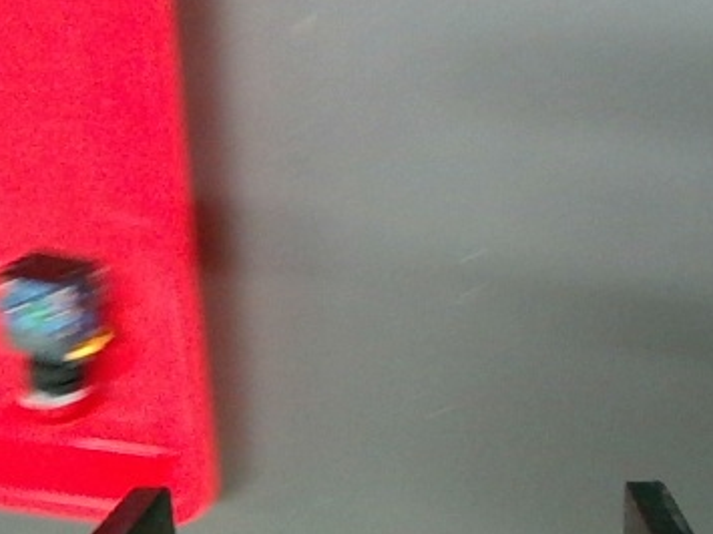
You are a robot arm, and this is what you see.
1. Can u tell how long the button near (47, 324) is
I'd put the button near (47, 324) at 0.069 m.
